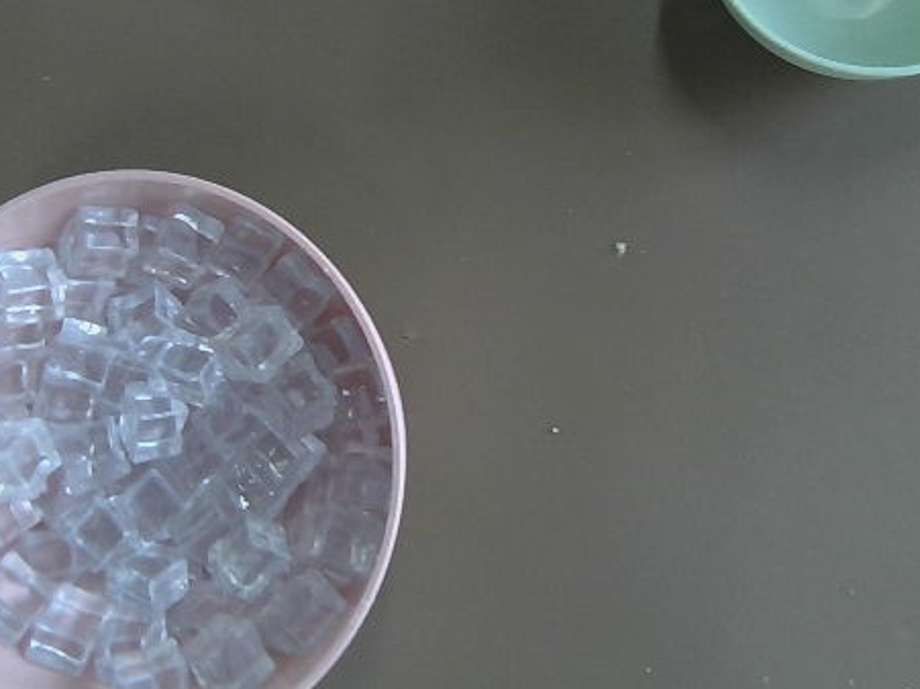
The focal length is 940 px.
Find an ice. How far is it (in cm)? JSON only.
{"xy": [229, 659], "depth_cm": 34.4}
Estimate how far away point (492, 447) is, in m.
0.402
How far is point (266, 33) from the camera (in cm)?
43.5
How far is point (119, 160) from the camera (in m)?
0.439
